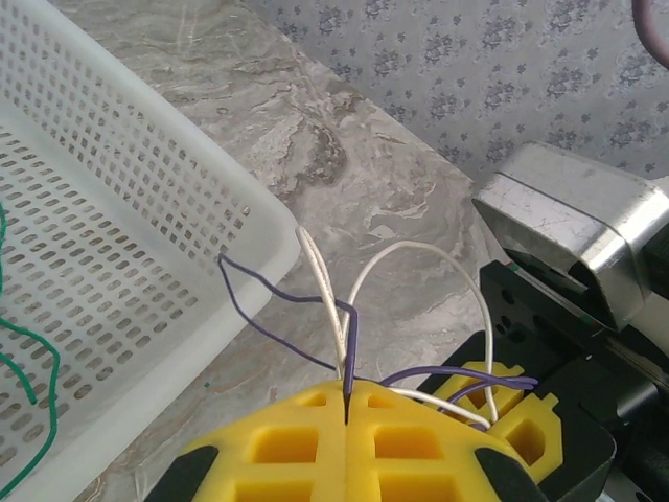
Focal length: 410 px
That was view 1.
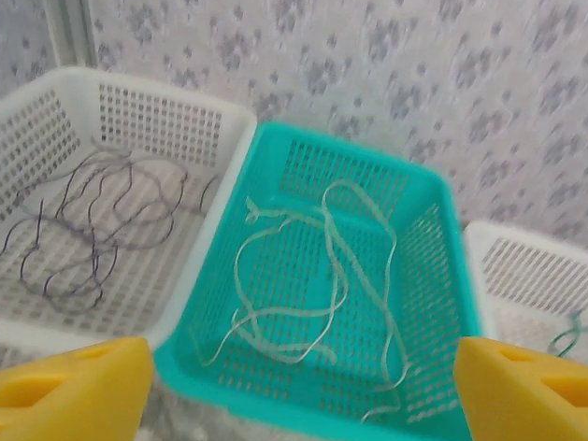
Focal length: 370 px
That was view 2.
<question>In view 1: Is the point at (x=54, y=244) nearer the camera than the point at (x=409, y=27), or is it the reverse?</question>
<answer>point at (x=54, y=244)</answer>
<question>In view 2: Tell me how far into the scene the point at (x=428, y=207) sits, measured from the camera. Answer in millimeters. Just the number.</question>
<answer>475</answer>
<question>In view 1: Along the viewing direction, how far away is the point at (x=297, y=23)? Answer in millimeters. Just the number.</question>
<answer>689</answer>
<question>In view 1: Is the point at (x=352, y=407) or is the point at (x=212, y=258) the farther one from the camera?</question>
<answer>point at (x=212, y=258)</answer>
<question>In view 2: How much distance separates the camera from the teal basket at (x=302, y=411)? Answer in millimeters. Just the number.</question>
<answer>244</answer>
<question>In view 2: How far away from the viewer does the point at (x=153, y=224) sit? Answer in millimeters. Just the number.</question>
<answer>443</answer>
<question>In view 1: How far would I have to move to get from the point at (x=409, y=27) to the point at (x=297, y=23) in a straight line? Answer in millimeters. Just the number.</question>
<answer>197</answer>
